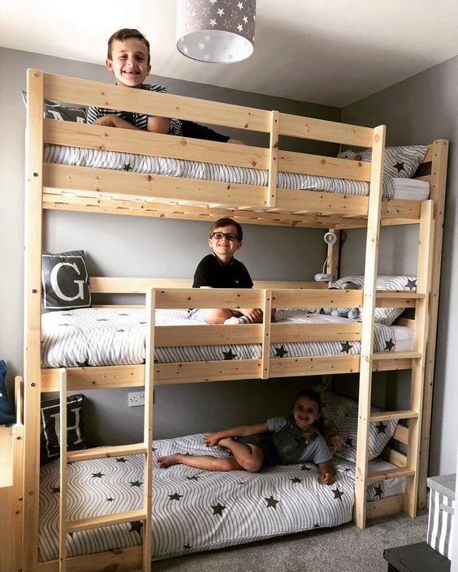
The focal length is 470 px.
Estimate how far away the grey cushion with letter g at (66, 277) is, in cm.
276.2
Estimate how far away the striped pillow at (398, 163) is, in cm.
265.8
